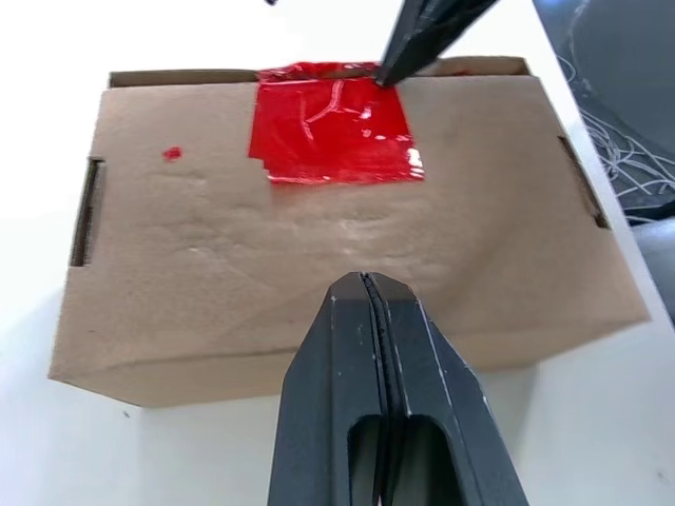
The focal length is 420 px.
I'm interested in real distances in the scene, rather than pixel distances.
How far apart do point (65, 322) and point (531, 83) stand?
0.536 ft

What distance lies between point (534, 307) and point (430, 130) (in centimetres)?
6.3

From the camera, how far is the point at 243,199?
0.123 metres

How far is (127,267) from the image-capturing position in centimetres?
10.9

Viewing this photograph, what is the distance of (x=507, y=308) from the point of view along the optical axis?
0.364 feet

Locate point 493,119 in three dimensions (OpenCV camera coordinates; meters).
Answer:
(0.053, -0.046, 0.142)

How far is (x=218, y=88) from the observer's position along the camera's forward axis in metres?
0.126

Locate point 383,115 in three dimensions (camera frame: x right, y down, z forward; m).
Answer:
(0.014, -0.042, 0.125)

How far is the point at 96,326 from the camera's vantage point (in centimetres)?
9.7

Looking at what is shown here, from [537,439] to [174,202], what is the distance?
0.494 feet

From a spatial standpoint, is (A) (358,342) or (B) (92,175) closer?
(A) (358,342)

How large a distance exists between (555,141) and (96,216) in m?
0.141

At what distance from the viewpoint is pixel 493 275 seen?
0.116m

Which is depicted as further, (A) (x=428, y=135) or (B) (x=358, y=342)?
(A) (x=428, y=135)

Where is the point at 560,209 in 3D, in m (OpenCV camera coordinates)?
(0.066, -0.013, 0.122)

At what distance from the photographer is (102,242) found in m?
0.112

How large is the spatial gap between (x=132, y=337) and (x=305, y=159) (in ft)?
0.206

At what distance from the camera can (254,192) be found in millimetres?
125

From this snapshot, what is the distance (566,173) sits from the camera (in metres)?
0.122
